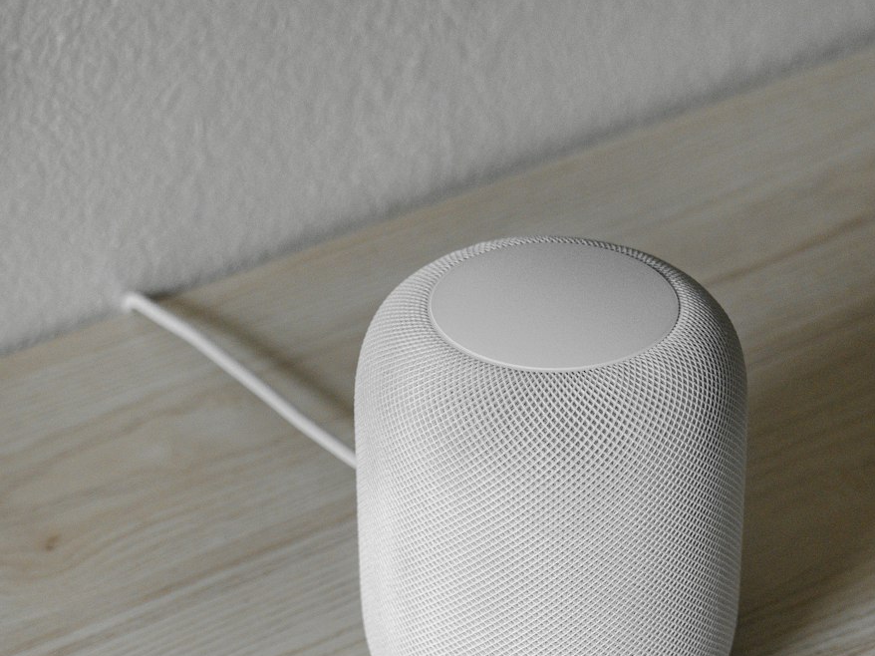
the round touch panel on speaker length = 8.4 cm
